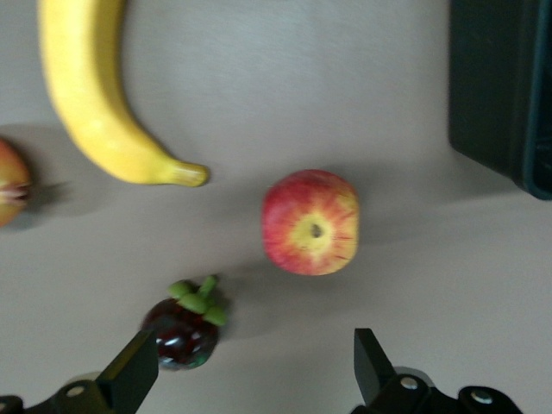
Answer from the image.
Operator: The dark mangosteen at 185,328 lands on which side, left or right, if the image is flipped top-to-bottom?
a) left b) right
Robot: a
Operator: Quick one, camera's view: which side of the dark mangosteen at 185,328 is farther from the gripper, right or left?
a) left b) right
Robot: a
